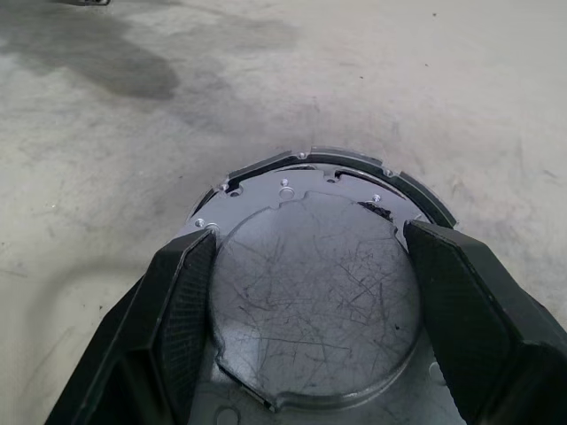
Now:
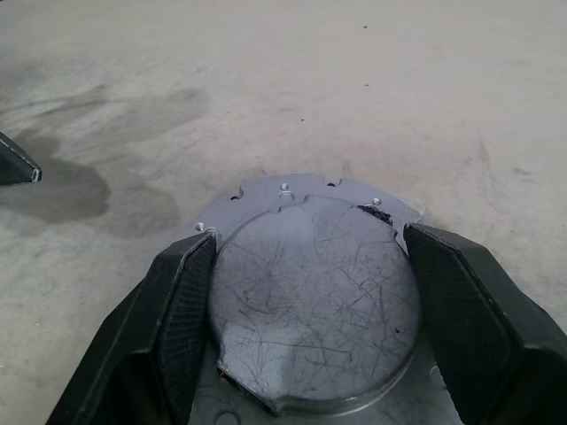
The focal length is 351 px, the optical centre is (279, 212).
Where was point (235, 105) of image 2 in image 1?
[298, 47]
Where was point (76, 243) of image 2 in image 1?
[134, 123]
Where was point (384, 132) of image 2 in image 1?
[433, 108]
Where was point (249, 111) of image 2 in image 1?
[311, 56]
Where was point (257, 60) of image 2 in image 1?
[326, 14]
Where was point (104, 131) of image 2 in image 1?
[168, 35]
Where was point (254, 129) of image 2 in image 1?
[314, 73]
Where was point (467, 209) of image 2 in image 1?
[493, 188]
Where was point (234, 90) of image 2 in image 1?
[299, 34]
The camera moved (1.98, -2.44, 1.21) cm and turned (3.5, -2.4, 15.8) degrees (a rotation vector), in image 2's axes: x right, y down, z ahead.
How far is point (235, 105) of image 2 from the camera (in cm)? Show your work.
Same point in image 1: (298, 47)
Lens distortion: small
With the camera's turn undone = (298, 47) rotated by (-3.5, 2.4, -15.8) degrees = (270, 71)
Disparity in x = 270 - 235 = 35 px
Pixels from centre = 270 - 279 = -9 px
Depth = (focal length * move right - pixels from centre * move ahead) / disparity = (351 * 1.98 - (-9) * 1.21) / 35 = (694.98 - (-10.89)) / 35 = 705.87 / 35 = 20.2 cm
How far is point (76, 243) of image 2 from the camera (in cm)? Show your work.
Same point in image 1: (134, 123)
Lens distortion: small
With the camera's turn undone = (134, 123) rotated by (-3.5, 2.4, -15.8) degrees = (137, 186)
Disparity in x = 137 - 76 = 61 px
Pixels from centre = 137 - 279 = -142 px
Depth = (focal length * move right - pixels from centre * move ahead) / disparity = (351 * 1.98 - (-142) * 1.21) / 61 = (694.98 - (-171.82)) / 61 = 866.8 / 61 = 14.2 cm
